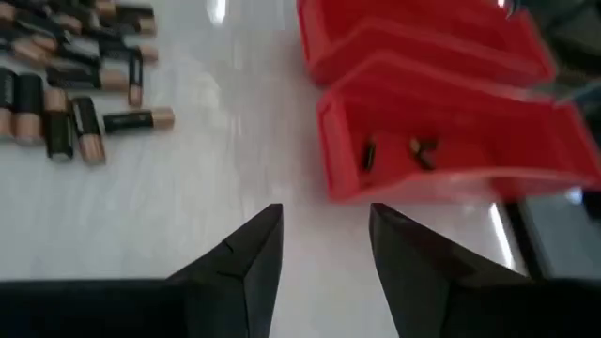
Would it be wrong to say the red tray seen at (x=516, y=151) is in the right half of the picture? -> no
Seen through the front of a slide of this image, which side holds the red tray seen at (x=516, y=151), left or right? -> right
